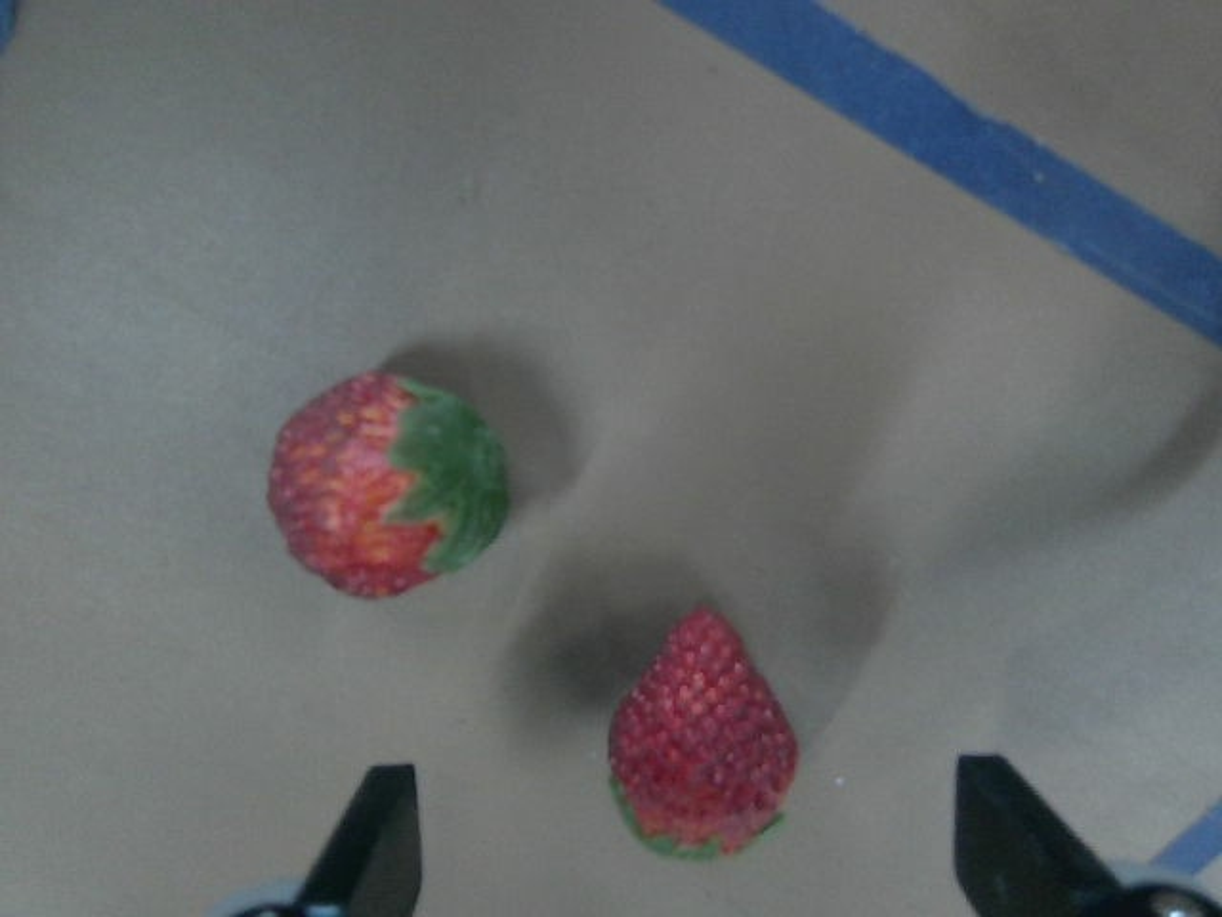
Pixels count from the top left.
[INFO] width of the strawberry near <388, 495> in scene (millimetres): 32
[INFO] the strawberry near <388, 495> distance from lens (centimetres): 12
